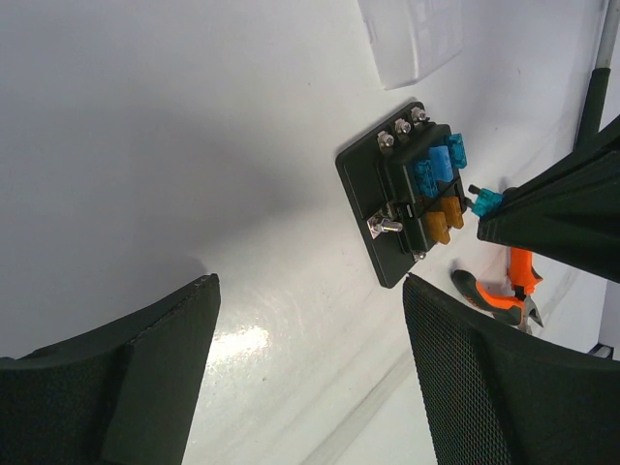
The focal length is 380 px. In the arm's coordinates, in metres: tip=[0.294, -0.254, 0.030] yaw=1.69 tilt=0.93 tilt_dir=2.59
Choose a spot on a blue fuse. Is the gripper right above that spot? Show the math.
Blue fuse: pixel (440, 155)
Going straight down, the gripper lands at: (261, 266)
Gap right in the image ≈ 0.088 m
Gap up in the image ≈ 0.049 m
Image right, in the arm's axes = (cos(yaw), sin(yaw)) = (cos(1.69), sin(1.69)) = (-0.119, 0.993)
Image up, in the arm's axes = (-sin(yaw), cos(yaw)) = (-0.993, -0.119)
Move = gap right · image right + gap up · image up = 0.088 · (-0.119, 0.993) + 0.049 · (-0.993, -0.119) = (-0.059, 0.082) m
Target = tip + move = (0.294, -0.254) + (-0.059, 0.082) = (0.235, -0.172) m
Distance to move = √((-0.059)² + 0.082²) = 0.101 m
Lined up (within 0.02 m)? 0.101 ≥ 0.02, so no
